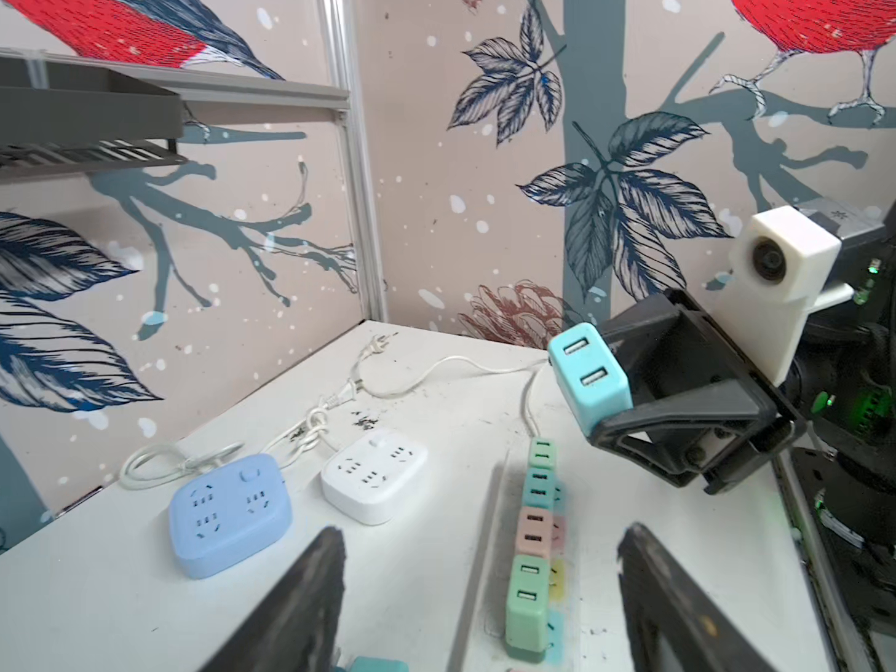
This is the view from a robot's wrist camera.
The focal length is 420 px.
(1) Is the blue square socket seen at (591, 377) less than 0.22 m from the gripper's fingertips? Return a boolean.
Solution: True
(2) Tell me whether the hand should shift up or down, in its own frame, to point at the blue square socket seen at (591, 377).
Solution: Down
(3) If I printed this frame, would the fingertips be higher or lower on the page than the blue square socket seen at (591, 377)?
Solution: Lower
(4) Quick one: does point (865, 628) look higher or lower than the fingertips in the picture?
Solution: Lower
